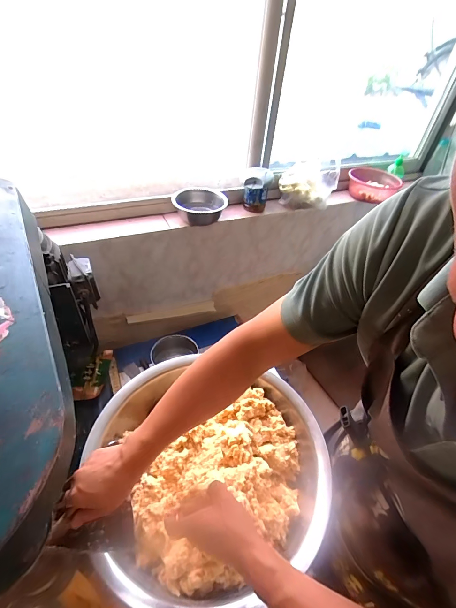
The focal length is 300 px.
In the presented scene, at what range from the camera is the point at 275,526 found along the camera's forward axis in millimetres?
531

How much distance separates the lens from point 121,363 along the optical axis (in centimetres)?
107.4

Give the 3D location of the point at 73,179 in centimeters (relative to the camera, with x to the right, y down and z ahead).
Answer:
(-47.8, -38.5, 94.6)

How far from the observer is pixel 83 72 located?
487 mm

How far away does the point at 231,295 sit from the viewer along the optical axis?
1214mm

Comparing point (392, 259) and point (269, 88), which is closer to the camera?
point (392, 259)

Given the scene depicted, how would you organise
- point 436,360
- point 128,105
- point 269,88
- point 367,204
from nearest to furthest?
point 436,360 < point 128,105 < point 269,88 < point 367,204

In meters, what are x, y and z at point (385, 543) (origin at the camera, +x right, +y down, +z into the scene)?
(0.189, 0.287, 0.366)

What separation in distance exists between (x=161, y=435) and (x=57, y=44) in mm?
544

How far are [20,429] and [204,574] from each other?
0.39 m

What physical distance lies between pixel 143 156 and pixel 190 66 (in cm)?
35.0

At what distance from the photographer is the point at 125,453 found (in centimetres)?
42.6

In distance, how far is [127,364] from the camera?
3.501ft

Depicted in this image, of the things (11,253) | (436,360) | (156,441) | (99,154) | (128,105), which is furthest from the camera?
(99,154)

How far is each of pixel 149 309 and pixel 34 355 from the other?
766 millimetres

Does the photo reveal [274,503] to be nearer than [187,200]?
Yes

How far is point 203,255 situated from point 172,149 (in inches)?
13.96

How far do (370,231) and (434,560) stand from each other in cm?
29.9

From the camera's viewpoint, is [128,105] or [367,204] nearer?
[128,105]

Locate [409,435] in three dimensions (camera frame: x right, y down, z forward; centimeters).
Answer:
(16.4, 11.8, 27.4)

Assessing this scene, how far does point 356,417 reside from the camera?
449 mm

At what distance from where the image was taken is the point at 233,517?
1.290 feet

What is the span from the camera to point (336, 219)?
1.25 metres
